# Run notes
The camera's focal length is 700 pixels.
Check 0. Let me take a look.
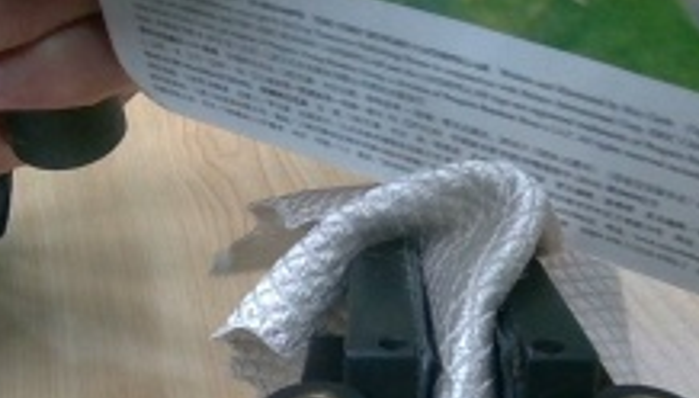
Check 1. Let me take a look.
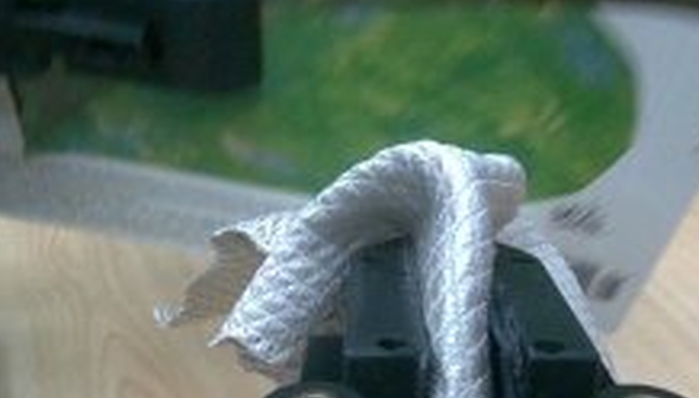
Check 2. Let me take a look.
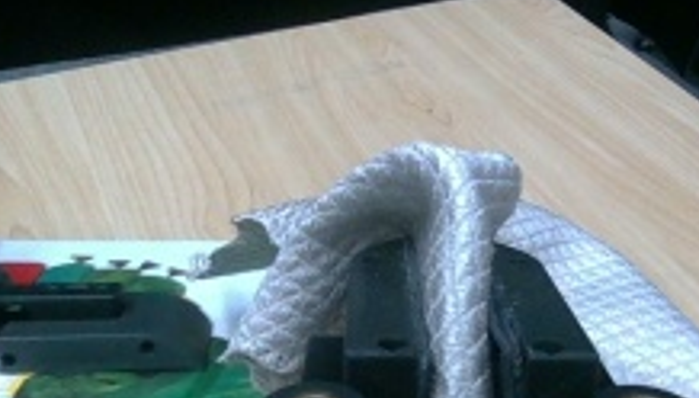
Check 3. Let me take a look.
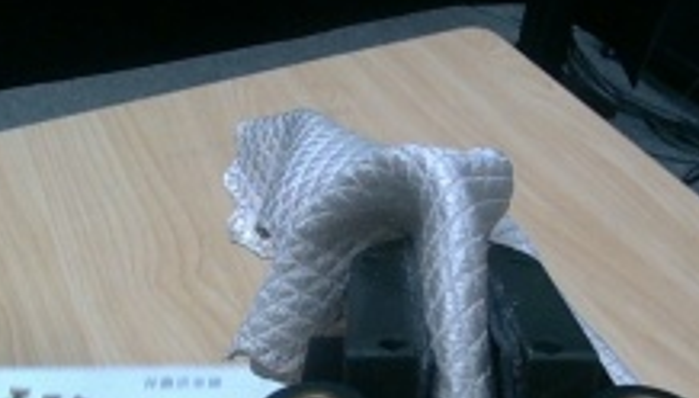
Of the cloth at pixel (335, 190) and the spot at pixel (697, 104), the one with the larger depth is the spot at pixel (697, 104).
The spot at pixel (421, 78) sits 61.1 centimeters from the camera.
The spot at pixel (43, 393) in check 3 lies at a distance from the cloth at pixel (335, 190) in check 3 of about 15.6 centimeters.
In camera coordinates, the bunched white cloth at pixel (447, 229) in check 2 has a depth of 9.4 centimeters.
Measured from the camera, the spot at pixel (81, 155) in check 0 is 14.0 centimeters away.
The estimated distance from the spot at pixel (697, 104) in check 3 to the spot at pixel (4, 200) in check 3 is 147.8 centimeters.
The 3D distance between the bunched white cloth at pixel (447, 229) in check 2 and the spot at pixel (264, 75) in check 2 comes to 44.3 centimeters.
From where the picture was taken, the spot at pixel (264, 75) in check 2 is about 52.0 centimeters away.
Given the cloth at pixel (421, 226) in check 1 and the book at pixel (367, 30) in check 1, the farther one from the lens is the book.
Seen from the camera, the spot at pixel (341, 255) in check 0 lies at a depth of 10.1 centimeters.
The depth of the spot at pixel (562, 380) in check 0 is 7.2 centimeters.
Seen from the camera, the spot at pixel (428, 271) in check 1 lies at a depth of 9.4 centimeters.
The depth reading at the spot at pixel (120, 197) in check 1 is 18.1 centimeters.
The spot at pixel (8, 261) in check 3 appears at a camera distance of 43.1 centimeters.
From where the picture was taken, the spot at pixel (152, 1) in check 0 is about 10.3 centimeters away.
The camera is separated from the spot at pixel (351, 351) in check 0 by 7.5 centimeters.
